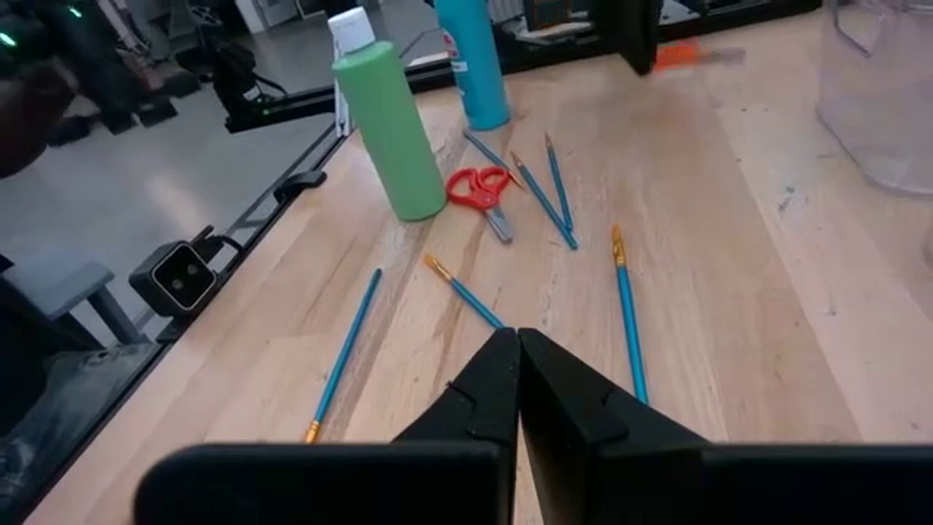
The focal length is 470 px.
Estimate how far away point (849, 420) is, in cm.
19.1
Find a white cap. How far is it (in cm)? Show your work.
Position in the image: (352, 29)
Opposite edges: (335, 37), (370, 23)
Apparent span = √((370 − 335)² + (37 − 23)²) = 38 px
Real span ≈ 2.7 cm
Depth = focal length × real span / apparent span = 470 × 2.7 / 38 = 33.4 cm
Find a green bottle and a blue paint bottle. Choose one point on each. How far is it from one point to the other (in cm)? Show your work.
Green bottle: at (368, 70), depth ≈ 33.0 cm
Blue paint bottle: at (458, 21), depth ≈ 44.4 cm
Offset in the image plane ≈ 11.3 cm
Depth offset = 44.4 − 33.0 = 11.4 cm
Straight-line distance = √(offset in the image plane² + depth offset²) = √(11.3² + 11.4²) = 16.1 cm
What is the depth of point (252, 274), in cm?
41.3
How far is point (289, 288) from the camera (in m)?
0.381
